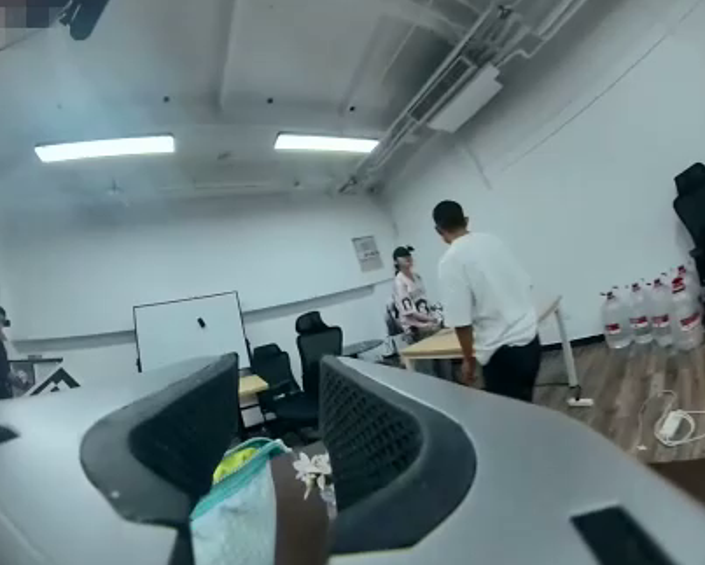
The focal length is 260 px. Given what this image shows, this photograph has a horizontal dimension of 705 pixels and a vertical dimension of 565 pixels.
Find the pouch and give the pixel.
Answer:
[237,551]

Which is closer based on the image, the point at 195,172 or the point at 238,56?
the point at 238,56

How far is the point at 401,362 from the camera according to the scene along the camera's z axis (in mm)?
3883

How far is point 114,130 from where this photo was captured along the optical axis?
1.696 metres

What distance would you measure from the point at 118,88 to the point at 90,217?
1.831 m

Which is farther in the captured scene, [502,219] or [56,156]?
[502,219]

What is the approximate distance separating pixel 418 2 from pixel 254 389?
3.734 metres

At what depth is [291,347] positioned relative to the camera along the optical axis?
340.1 cm

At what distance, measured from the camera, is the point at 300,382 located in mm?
3276

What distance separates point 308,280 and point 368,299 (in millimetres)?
993

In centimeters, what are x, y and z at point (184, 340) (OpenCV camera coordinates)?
(-178.4, 70.8, 253.1)

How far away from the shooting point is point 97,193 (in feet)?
7.172

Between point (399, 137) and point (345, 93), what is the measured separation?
38.60 inches

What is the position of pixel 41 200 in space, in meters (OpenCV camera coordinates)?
(-3.911, -0.874, 1.775)

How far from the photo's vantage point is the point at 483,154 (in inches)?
121.68

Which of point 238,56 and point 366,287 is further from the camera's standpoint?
point 366,287

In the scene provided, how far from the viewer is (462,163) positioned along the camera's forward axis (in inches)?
132.29

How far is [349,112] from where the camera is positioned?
294.8 cm
